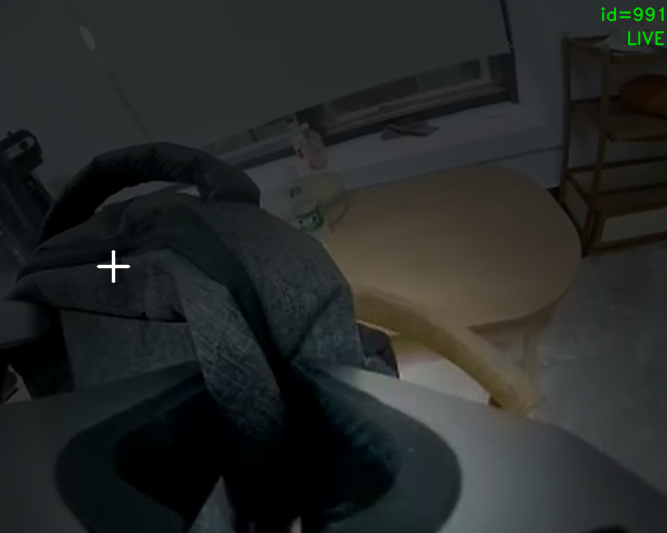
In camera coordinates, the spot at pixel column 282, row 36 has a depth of 1.06 m.
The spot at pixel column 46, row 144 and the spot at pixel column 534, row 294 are 2.85 m apart.
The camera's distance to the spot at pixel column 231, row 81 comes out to 1.21 m.
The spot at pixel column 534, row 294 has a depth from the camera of 0.54 m.
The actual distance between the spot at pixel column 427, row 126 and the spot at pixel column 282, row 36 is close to 0.79 m.
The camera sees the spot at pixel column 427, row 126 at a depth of 1.34 m.
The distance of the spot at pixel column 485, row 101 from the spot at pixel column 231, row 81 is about 1.27 m.
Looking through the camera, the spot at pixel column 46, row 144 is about 1.48 m away.
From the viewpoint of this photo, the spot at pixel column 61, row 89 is 1.19 m away.
